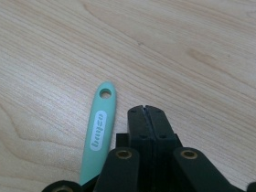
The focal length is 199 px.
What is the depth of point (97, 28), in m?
0.15
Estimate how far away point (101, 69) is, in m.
0.14
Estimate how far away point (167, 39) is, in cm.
14.7
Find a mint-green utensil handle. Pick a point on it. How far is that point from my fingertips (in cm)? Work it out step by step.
Where the fingertips would meet: at (142, 121), depth: about 11.2 cm
Mint-green utensil handle: at (99, 133), depth: about 11.7 cm
Forward = object depth - fingertip depth = 11.7 - 11.2 = 0.5 cm
Right of the fingertips: about -2.5 cm
Down from the fingertips: about 0.7 cm
Total distance = sqrt(forward^2 + right^2 + down^2) = sqrt(0.5^2 + (-2.5)^2 + 0.7^2) = 2.6 cm
